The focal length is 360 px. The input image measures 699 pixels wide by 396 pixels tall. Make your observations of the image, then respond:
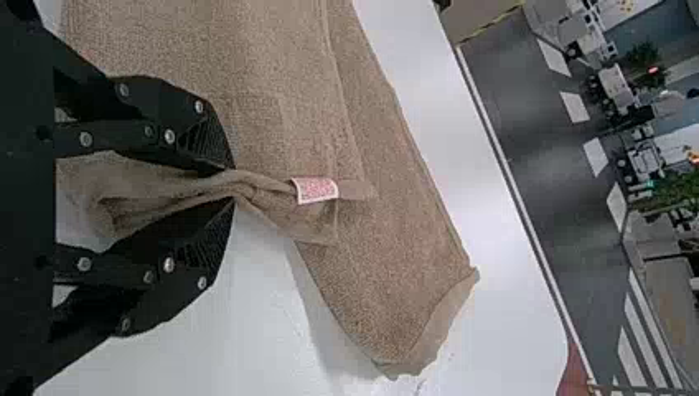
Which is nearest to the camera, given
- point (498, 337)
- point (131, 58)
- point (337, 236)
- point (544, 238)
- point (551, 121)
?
point (131, 58)

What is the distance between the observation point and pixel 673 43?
1113.0cm

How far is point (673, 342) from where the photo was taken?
559.4 centimetres

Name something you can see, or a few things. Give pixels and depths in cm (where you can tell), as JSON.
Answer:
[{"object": "towel", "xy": [379, 273], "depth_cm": 27.1}, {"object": "small white tag", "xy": [315, 190]}]

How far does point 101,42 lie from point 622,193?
896.5 centimetres

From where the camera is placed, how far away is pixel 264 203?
21.9 centimetres

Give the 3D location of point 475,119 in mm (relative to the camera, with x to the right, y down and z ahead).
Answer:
(170, -108, 503)

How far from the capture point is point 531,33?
578.6 cm

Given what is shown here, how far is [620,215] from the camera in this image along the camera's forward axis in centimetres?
621.9

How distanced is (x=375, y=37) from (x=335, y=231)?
0.795 ft

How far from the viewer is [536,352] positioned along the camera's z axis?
1.368 ft

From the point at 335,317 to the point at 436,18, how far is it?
0.450 m

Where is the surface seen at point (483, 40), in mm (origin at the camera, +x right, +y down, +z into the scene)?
(1340, -1621, 3697)

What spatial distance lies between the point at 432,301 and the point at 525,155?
11.939 ft

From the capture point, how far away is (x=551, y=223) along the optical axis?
3448 mm

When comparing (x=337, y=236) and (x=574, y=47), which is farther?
(x=574, y=47)

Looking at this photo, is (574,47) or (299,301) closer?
(299,301)

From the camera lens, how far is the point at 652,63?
1160.3cm
